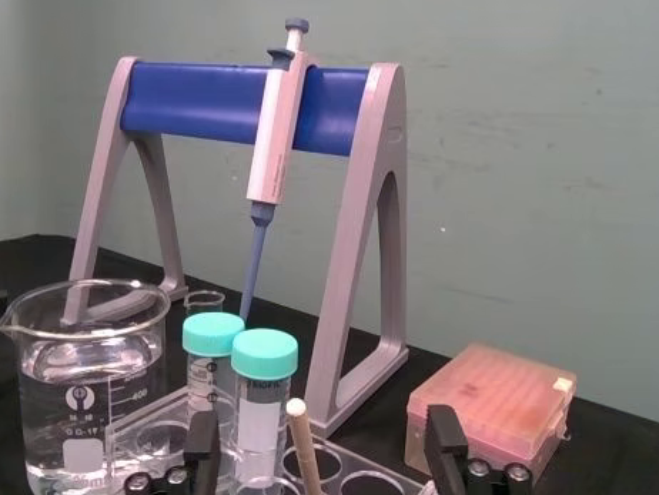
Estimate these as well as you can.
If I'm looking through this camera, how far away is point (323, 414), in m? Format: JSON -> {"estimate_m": 0.417}
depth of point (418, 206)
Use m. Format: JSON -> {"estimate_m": 0.850}
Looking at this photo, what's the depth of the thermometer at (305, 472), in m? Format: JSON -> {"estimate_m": 0.163}
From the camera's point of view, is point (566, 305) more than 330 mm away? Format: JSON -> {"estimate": true}
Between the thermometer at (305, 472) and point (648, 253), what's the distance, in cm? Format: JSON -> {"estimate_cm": 67.5}
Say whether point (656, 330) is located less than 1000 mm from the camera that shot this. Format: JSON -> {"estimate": true}
